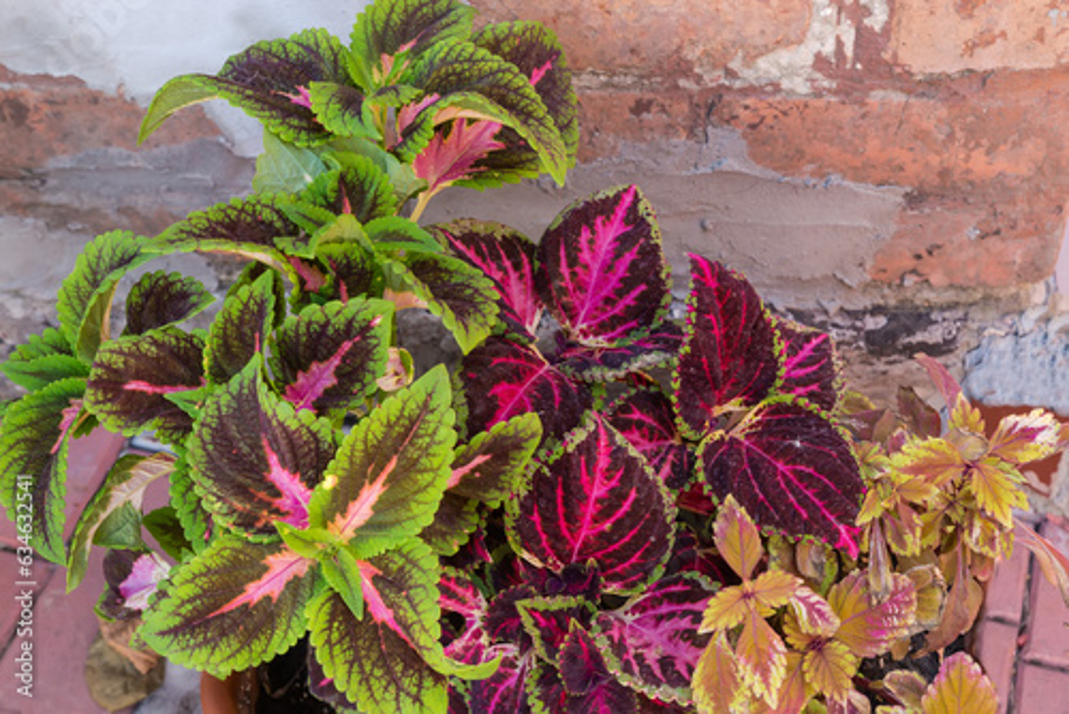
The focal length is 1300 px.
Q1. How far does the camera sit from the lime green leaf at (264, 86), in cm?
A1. approximately 55.5 cm

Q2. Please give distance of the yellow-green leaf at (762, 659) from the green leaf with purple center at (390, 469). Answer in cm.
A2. approximately 17.5 cm

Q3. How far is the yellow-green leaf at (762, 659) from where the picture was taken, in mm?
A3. approximately 540 mm

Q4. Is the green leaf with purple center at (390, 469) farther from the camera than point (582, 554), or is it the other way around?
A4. point (582, 554)

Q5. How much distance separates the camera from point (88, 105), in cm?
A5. approximately 72.6 cm

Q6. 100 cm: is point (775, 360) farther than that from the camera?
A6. no

